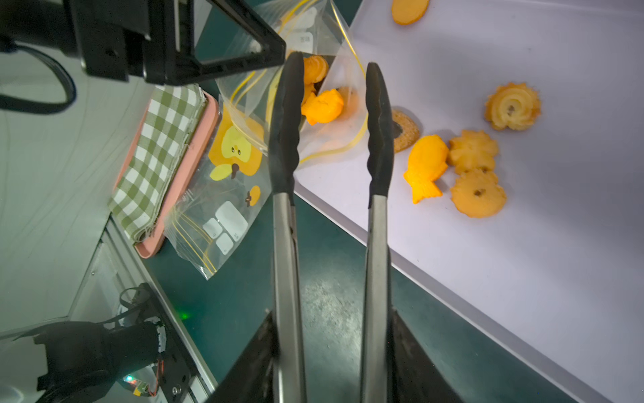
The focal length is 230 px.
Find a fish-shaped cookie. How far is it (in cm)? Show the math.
Pixel: (425, 167)
Endpoints: (408, 165), (443, 173)
Apparent size = √((443 − 408)² + (173 − 165)²) = 36 px
Physical size ≈ 3.3 cm
Depth = focal length × physical size / apparent size = 230 × 3.3 / 36 = 21.1 cm
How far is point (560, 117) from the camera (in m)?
0.190
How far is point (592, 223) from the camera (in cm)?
17.3
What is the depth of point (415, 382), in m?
0.062
